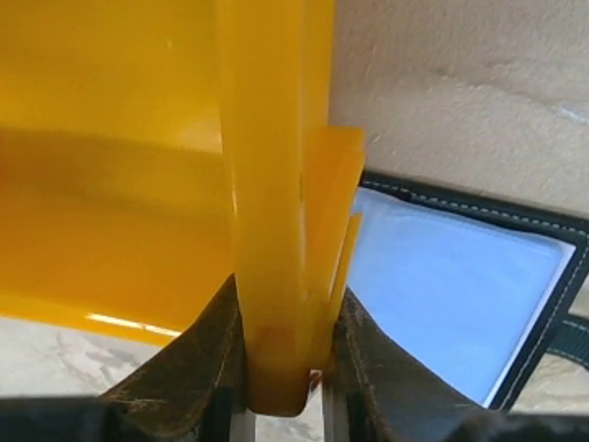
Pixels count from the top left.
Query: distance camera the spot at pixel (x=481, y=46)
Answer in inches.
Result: Around 6.4 inches.
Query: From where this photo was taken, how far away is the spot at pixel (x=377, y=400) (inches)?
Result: The camera is 3.1 inches from the spot at pixel (x=377, y=400).
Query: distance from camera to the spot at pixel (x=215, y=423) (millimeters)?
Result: 69 millimeters.
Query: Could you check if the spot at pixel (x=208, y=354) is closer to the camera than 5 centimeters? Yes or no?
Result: no
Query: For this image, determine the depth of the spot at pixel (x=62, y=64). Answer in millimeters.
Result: It's roughly 175 millimeters from the lens.
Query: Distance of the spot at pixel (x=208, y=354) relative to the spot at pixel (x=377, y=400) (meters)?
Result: roughly 0.030 meters
